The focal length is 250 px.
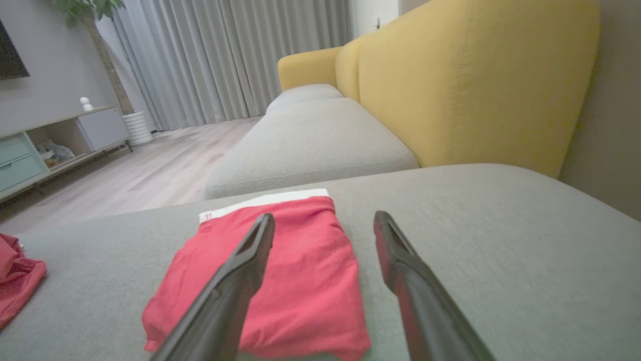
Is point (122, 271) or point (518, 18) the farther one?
point (518, 18)

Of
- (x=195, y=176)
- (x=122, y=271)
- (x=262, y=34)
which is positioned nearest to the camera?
(x=122, y=271)

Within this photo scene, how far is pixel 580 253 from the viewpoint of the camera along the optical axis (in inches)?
8.58

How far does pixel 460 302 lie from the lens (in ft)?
0.625

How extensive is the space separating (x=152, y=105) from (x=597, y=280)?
4259 mm

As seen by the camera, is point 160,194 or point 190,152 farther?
point 190,152

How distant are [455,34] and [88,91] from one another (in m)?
3.448

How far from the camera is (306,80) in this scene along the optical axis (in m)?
2.549

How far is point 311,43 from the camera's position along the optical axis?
122.12 inches

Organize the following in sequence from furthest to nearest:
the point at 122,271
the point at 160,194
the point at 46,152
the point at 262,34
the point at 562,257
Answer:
the point at 262,34, the point at 46,152, the point at 160,194, the point at 122,271, the point at 562,257

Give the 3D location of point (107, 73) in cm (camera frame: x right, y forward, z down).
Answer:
(-242.7, 270.1, -143.8)

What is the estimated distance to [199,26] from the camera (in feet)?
9.675

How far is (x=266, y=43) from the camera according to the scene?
121.28 inches

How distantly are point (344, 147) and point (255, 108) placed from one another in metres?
3.171

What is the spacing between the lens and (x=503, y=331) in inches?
6.64

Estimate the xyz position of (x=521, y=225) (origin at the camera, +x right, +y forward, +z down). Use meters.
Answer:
(0.215, 0.261, 0.027)

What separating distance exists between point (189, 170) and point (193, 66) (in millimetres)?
2147

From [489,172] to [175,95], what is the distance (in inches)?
153.87

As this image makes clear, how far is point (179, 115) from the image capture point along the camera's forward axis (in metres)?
3.413

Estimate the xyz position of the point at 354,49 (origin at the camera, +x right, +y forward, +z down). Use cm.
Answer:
(20.2, 147.8, -90.8)

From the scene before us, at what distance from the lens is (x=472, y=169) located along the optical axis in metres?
0.425

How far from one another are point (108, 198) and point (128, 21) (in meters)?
2.725

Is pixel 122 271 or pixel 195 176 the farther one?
pixel 195 176
